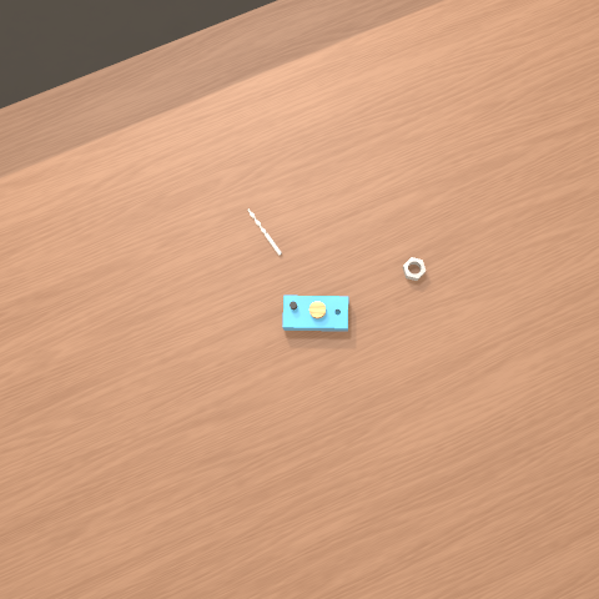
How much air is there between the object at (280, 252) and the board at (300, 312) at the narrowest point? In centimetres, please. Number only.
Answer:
4.3
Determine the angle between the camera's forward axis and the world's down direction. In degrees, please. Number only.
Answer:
13
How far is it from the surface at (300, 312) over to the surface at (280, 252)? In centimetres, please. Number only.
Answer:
6.6
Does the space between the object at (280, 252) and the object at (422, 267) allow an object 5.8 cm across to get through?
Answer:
yes
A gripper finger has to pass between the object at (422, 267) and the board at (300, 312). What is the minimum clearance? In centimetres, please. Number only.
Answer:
5.9
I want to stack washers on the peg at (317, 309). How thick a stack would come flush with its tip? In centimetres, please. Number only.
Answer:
0.7
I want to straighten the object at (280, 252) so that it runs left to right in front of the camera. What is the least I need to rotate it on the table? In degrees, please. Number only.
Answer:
56
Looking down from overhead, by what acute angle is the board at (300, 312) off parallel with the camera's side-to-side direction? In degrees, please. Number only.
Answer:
2
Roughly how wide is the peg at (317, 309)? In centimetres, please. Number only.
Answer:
1.5
